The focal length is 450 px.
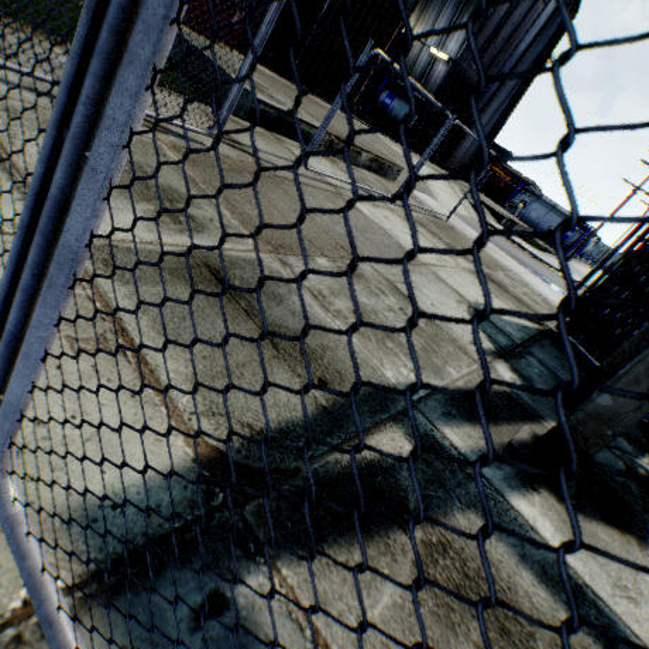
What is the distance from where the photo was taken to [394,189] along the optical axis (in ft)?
41.9

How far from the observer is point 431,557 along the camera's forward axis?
2378 mm

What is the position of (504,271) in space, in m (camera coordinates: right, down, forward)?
(4.62, -1.40, 12.02)

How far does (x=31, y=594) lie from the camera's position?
45.3 inches

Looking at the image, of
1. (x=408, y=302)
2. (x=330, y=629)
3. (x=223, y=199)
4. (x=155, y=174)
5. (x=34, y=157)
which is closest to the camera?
(x=155, y=174)

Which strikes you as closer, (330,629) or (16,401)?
(16,401)

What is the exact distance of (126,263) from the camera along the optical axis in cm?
279

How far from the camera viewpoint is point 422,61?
3363 cm

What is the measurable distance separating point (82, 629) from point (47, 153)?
1.32 metres

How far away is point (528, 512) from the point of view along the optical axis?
129 inches

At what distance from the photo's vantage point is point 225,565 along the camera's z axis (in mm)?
1703

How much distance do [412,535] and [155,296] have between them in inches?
96.5

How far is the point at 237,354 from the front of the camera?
2735mm

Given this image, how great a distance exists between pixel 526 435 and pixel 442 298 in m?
2.63

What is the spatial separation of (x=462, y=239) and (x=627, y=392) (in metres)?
12.7

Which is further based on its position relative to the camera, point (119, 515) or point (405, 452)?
point (405, 452)

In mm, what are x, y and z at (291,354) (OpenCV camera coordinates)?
(-235, 201, 3082)

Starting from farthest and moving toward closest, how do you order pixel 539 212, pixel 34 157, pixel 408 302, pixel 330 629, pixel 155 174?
pixel 539 212
pixel 408 302
pixel 34 157
pixel 330 629
pixel 155 174

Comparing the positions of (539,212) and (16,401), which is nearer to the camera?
(16,401)

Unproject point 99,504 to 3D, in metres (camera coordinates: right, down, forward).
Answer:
(-0.81, 0.64, 1.59)

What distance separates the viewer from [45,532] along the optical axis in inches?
56.0

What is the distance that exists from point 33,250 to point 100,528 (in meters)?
1.02

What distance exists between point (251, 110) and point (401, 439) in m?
7.56
